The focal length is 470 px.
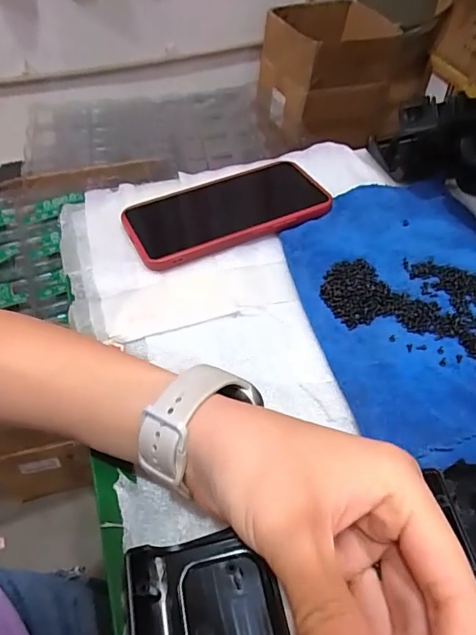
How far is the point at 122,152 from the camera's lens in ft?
4.645

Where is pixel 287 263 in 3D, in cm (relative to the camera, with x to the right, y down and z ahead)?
(3.8, -4.1, 36.4)

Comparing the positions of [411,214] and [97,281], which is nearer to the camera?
[97,281]

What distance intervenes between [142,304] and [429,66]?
1.483 m

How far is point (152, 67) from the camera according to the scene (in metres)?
1.453

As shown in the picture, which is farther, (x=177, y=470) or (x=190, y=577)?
(x=190, y=577)

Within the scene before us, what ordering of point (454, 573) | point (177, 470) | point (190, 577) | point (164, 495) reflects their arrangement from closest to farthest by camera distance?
point (454, 573)
point (177, 470)
point (190, 577)
point (164, 495)

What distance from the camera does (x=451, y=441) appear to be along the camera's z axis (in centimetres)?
26.9

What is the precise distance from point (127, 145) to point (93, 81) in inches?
7.97

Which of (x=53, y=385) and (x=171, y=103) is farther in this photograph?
(x=171, y=103)

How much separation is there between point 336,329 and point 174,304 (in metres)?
0.115

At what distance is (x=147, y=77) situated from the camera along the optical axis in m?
1.472

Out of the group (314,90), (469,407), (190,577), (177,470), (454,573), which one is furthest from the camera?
(314,90)

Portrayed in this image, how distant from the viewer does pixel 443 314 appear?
331 millimetres

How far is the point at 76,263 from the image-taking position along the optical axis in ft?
1.236

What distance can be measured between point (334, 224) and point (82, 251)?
0.673ft

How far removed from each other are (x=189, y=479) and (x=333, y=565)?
0.071 meters

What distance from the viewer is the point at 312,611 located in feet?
0.452

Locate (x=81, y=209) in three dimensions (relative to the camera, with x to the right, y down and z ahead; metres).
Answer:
(-0.136, -0.094, 0.414)

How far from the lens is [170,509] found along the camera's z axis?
252 mm

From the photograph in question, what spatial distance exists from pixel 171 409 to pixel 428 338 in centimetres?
19.8

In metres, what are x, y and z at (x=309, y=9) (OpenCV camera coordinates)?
(0.208, -0.896, 1.424)

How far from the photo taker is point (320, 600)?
0.456ft
